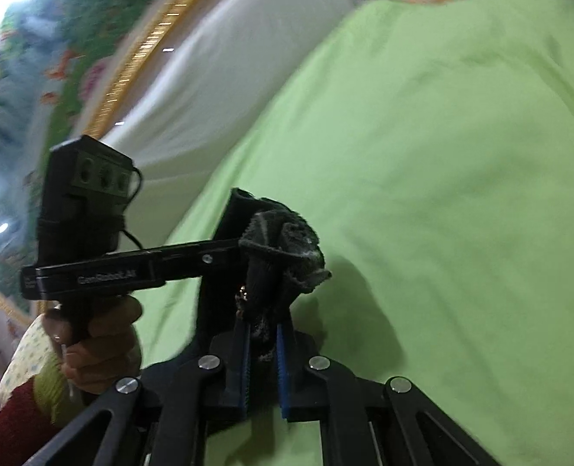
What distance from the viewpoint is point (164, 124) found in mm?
565

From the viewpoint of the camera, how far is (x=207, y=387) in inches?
2.62

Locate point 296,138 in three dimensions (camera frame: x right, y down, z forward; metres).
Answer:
(0.014, -0.130, 0.354)

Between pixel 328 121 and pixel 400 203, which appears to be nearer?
pixel 400 203

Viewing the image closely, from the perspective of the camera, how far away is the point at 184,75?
1.694 feet

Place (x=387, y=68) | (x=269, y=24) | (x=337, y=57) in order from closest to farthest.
1. (x=387, y=68)
2. (x=337, y=57)
3. (x=269, y=24)

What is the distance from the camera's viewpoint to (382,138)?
213 millimetres

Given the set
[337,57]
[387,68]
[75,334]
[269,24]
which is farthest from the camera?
[269,24]

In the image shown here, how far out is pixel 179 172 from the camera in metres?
0.620

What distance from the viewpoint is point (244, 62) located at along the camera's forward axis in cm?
52.2

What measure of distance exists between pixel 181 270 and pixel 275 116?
43.6cm

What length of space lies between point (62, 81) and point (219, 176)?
28.46 inches

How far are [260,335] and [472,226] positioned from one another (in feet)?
0.412

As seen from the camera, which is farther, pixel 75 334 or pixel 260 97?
pixel 260 97

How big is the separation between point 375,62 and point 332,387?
14.09 inches

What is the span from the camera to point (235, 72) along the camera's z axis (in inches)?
20.90

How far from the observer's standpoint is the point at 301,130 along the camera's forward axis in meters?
0.357

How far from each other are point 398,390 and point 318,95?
1.288 feet

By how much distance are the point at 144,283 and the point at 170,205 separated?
23.39 inches

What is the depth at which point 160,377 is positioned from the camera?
0.069 metres

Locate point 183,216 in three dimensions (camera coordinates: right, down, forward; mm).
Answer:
(-274, -45, 676)

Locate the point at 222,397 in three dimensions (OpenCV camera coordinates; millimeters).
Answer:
(-18, 47, 64)

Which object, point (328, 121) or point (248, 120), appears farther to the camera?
point (248, 120)
